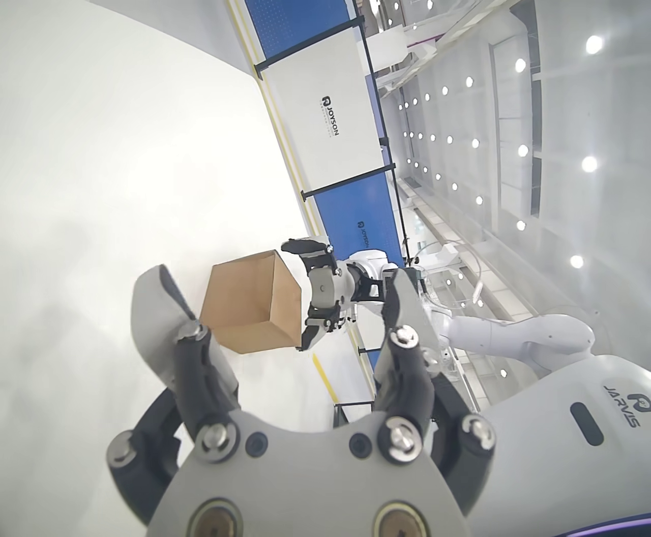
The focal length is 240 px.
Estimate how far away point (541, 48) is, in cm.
338.3
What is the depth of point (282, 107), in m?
2.691
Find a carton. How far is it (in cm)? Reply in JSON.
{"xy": [248, 309], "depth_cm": 23.7}
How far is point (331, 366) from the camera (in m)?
2.686
